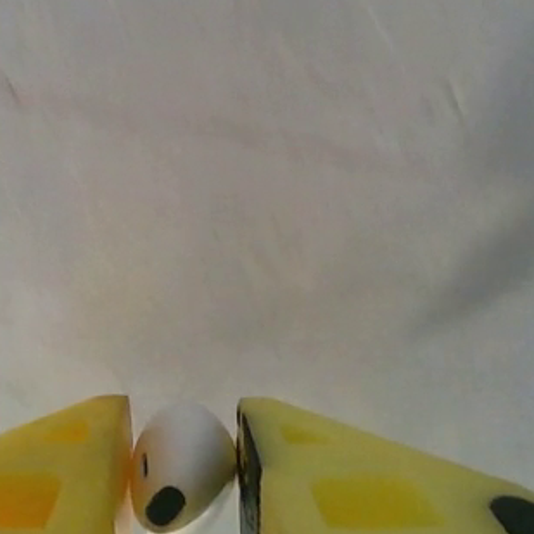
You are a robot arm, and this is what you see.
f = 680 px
### width of the earbud @ x=184, y=458?
0.016 metres

### How far away does the earbud @ x=184, y=458 sit from the point where this was shot?
0.087 metres

